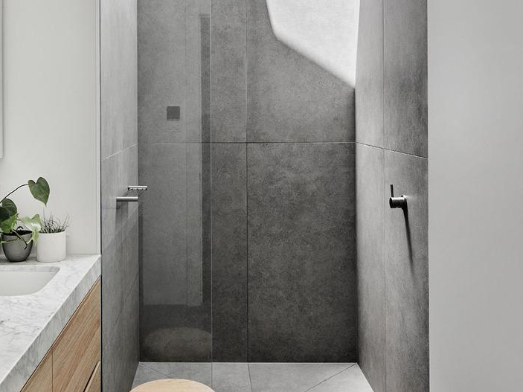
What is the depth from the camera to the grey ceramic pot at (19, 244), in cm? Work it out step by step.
Edge pixels: (19, 230), (19, 262)
True size parallel to the image plane ~ 10.4 cm
Size in the image = 262 - 230 = 32 px
Focal length ~ 680 px
Distance = focal length * true size / size in the image = 680 * 10.4 / 32 = 221.0 cm
